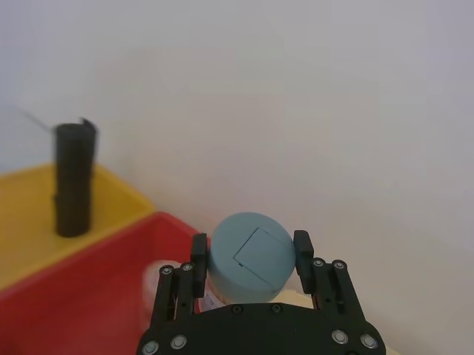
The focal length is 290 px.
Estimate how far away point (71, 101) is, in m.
0.610
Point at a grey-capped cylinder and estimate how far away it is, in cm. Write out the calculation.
Location: (252, 249)
Edge pixels: (209, 257), (294, 257)
Apparent size = 294 - 209 = 85 px
Actual size ≈ 4.6 cm
Distance = focal length * actual size / apparent size = 290 * 4.6 / 85 = 15.7 cm
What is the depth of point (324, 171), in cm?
35.1
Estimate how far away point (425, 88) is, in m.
0.267
